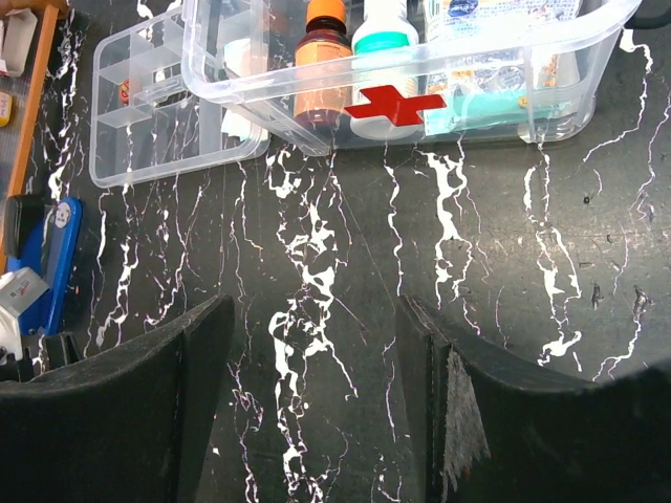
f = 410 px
Q: Depth estimate for the spot at (310, 423), please.
1. 0.519 m 2. 1.463 m 3. 0.309 m 4. 0.871 m
A: 3
Q: Tell me how far into the scene the spot at (327, 68) sits, measured from the camera.
1. 0.189 m 2. 0.111 m
A: 1
Q: How far apart are the spot at (209, 361) and the spot at (327, 68) in real space, point to point?
1. 0.077 m 2. 0.140 m
A: 2
Q: What distance separates the spot at (212, 365) from the camera?
1. 0.122 m 2. 0.071 m
A: 1
